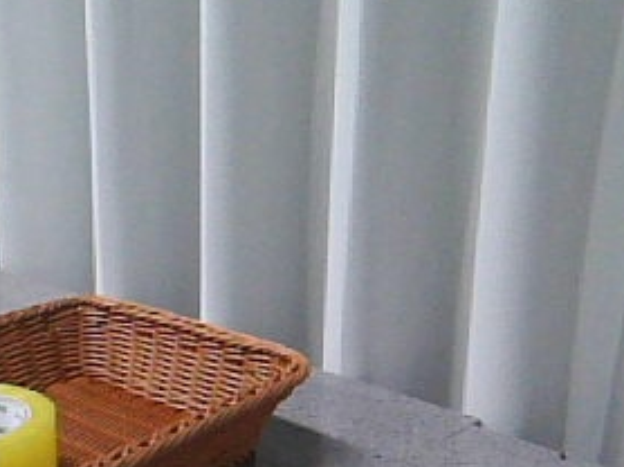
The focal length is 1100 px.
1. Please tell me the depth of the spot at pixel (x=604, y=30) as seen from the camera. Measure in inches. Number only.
28.1
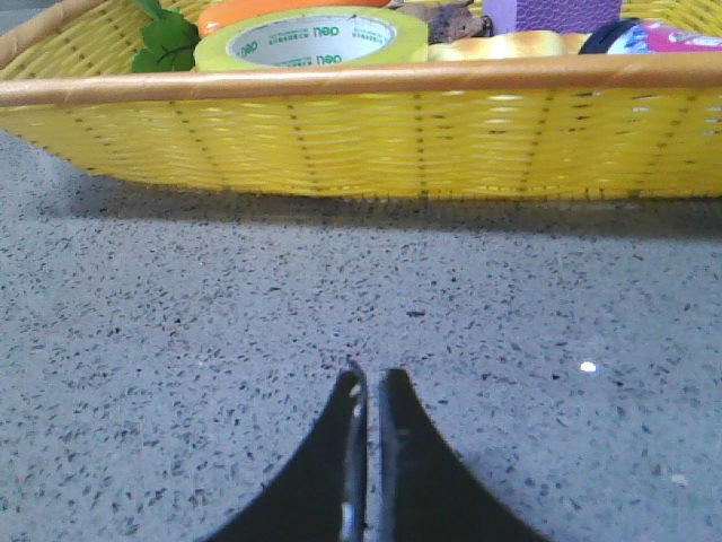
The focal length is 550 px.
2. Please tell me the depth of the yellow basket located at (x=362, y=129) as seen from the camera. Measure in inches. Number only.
8.0
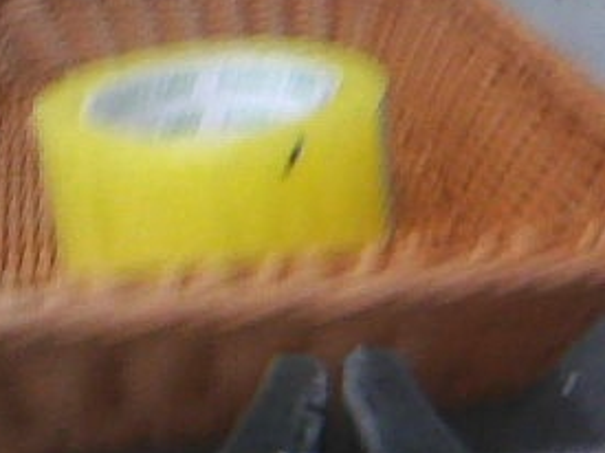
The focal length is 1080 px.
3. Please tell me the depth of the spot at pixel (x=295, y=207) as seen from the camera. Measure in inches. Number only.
11.7
